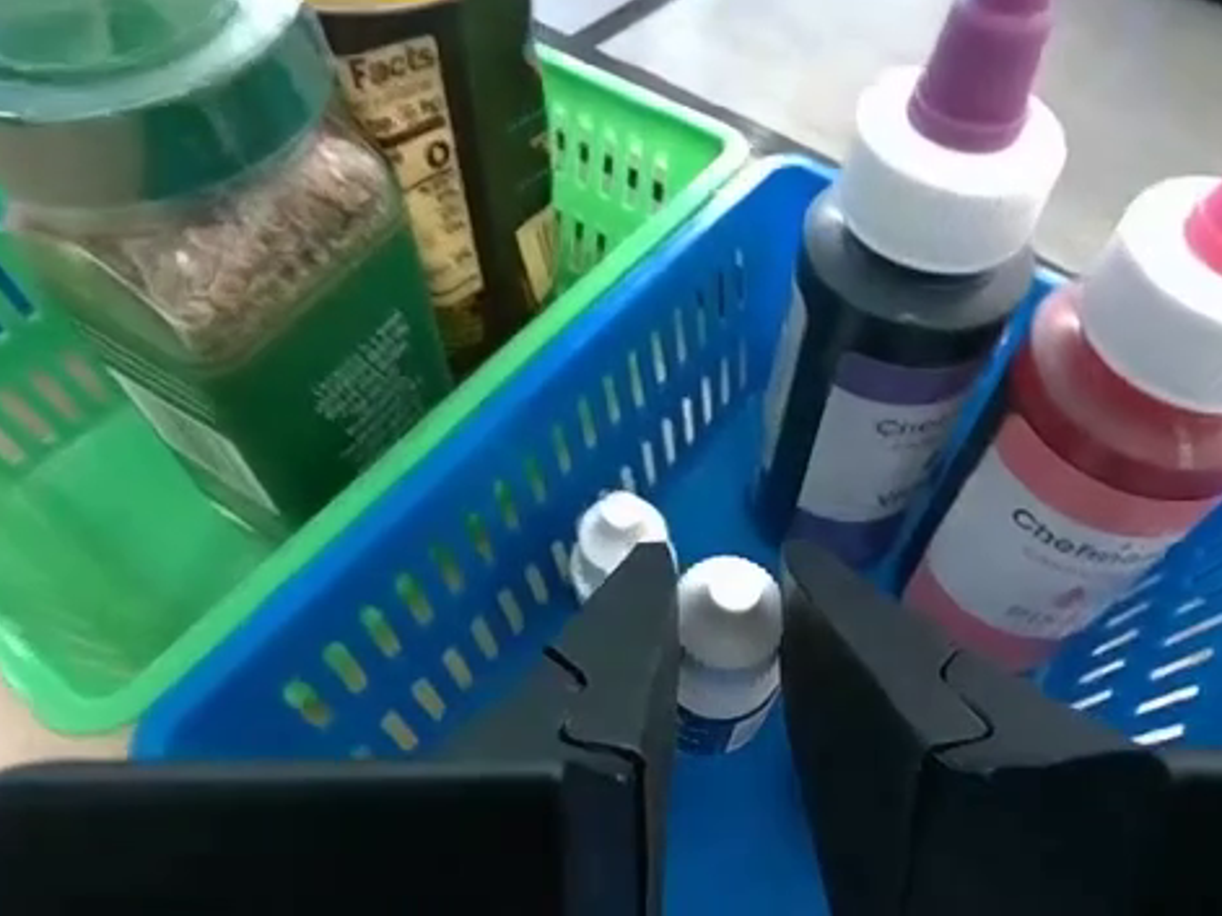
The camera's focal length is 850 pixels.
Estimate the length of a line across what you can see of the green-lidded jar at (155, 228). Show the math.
Physical size ≈ 4.7 cm
Edge pixels: (52, 296), (340, 110)
Size in pixels = √((340 - 52)² + (296 - 110)²) = 343 px
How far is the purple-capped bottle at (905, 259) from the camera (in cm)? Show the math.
Physical size ≈ 3.2 cm
Edge pixels: (805, 232), (1022, 292)
Size in pixels = √((1022 - 805)² + (292 - 232)²) = 225 px
Distance = focal length · physical size / size in pixels = 850 · 3.2 / 225 = 12.1 cm
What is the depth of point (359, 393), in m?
0.139
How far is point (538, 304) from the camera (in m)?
0.195
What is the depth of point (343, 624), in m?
0.119
